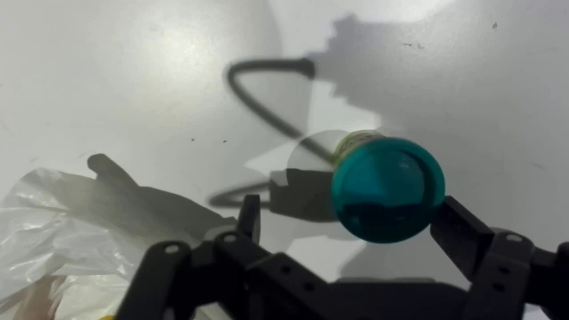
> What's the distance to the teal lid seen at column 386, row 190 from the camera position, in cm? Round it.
15
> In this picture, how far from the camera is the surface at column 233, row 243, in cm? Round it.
11
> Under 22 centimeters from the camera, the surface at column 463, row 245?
Yep.
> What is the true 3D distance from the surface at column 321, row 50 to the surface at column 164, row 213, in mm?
142
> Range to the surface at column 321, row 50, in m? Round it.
0.18
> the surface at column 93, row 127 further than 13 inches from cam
Nope.
